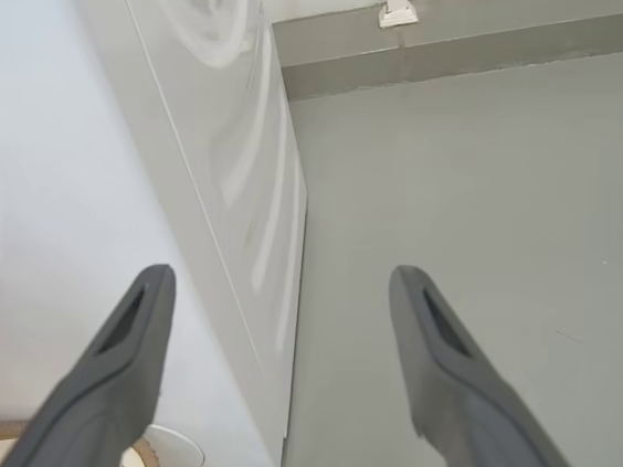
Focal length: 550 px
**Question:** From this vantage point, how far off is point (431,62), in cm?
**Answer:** Approximately 85.2 centimetres.

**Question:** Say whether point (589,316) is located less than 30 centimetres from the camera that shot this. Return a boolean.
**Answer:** False

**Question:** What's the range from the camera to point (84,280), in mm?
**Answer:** Approximately 295 millimetres.

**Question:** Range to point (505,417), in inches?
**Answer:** Approximately 2.9 inches.

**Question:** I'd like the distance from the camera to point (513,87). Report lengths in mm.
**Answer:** Approximately 805 millimetres.

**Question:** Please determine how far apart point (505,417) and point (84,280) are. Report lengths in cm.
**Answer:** Approximately 26.8 centimetres.

